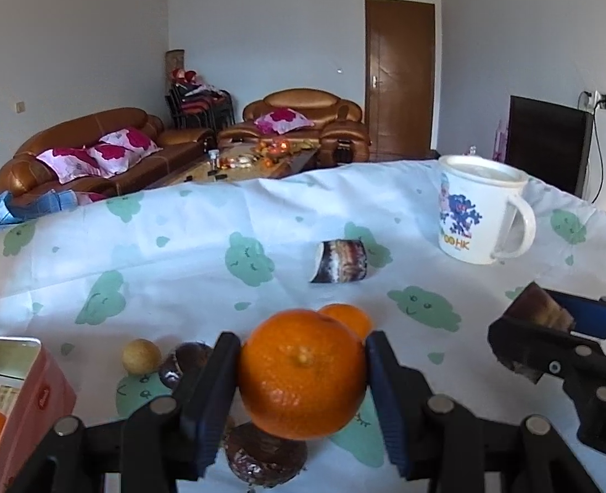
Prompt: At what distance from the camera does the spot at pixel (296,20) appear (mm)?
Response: 3498 mm

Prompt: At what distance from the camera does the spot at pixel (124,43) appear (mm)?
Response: 2876 mm

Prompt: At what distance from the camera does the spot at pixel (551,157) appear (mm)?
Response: 1228 mm

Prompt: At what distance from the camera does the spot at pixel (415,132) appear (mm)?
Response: 3977 mm

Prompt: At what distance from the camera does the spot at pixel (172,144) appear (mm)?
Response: 3096 mm

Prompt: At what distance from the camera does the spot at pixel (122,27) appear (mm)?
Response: 2788 mm

